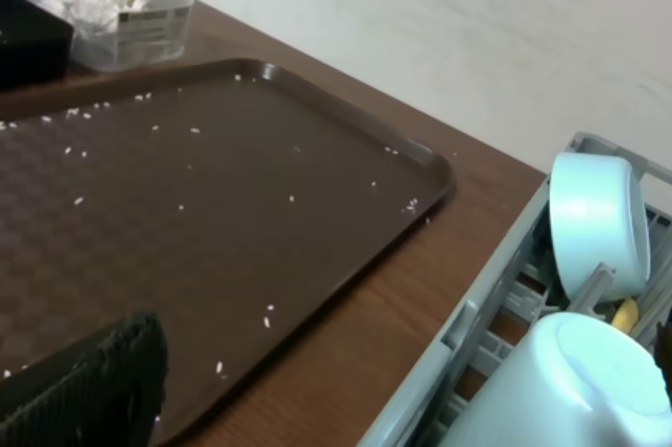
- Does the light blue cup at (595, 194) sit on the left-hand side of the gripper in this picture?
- no
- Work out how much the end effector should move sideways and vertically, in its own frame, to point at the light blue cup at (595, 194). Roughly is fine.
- 0.13 metres right, then 0.09 metres down
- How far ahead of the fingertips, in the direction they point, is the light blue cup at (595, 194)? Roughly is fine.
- 0.23 metres
